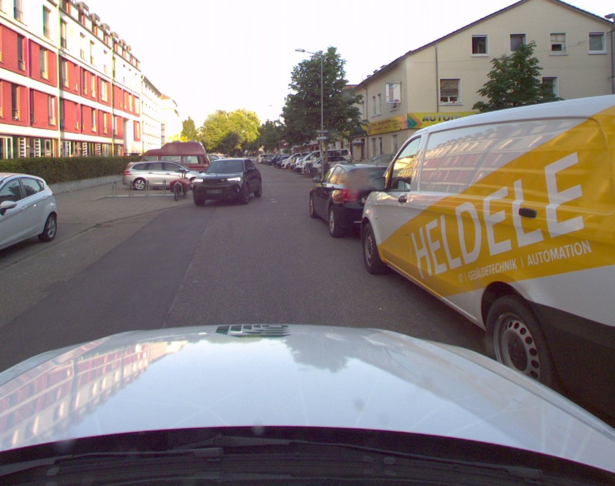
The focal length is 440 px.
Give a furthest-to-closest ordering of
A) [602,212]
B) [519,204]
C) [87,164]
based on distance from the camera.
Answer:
[87,164] → [519,204] → [602,212]

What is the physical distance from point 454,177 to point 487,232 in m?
0.70

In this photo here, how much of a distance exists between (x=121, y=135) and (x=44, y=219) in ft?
155

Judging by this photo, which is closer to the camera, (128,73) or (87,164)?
(87,164)

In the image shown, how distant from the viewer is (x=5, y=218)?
6923mm

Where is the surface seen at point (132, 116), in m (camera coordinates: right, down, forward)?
(-23.86, -16.62, 55.86)

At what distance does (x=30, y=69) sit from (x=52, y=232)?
2678 cm

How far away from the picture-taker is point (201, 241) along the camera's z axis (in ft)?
27.3

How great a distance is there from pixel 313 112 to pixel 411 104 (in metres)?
6.71

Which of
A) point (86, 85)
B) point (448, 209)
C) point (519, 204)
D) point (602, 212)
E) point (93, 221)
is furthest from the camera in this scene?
point (86, 85)

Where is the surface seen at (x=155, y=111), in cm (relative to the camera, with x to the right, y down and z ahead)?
(-2729, -2268, 7352)

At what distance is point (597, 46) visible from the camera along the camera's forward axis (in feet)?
102

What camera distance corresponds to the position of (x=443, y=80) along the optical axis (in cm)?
2999

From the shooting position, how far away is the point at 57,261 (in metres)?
7.05

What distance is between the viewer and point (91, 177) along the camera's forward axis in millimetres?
23346

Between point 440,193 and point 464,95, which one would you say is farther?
point 464,95

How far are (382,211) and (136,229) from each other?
21.8ft

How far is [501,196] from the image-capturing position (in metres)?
3.10

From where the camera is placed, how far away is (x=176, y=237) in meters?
8.79

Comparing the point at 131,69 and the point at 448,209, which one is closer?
the point at 448,209

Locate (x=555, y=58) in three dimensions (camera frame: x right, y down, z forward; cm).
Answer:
(1637, -1218, 3047)

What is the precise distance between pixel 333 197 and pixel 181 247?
2.85 m

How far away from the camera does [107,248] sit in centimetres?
791
